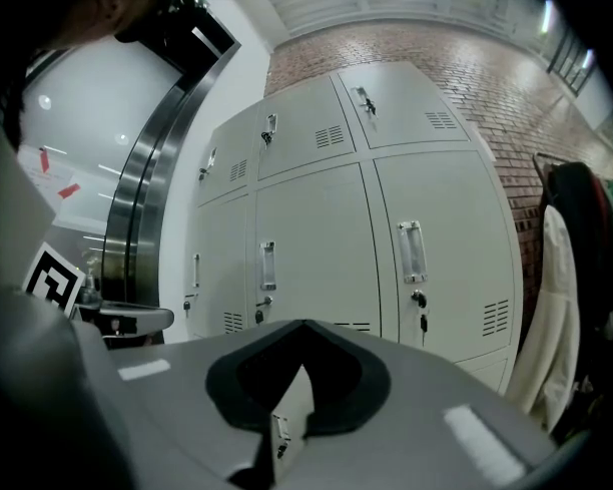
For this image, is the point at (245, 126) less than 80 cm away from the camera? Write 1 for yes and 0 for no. 1
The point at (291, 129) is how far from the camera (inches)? I'd say 14.6 in.
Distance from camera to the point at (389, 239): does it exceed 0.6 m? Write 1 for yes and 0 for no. 0
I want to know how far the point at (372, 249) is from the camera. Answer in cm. Somewhere near 25.5 cm.
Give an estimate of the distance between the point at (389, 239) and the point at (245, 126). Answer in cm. It comes to 60.5 cm.
